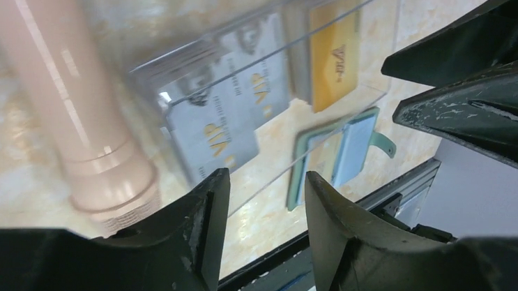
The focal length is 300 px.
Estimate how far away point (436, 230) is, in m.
0.518
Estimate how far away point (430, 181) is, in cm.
78.2
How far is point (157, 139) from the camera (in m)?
0.214
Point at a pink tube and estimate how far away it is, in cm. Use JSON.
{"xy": [26, 0], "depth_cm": 11.7}
